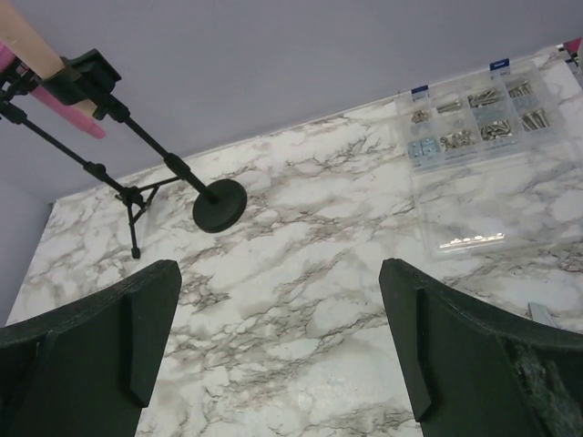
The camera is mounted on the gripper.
what's the forward distance to the beige microphone from the fingertips along the approach axis
[millimeters]
=> 312 mm
From the wrist camera view, is the beige microphone on the gripper's left side?
=> Yes
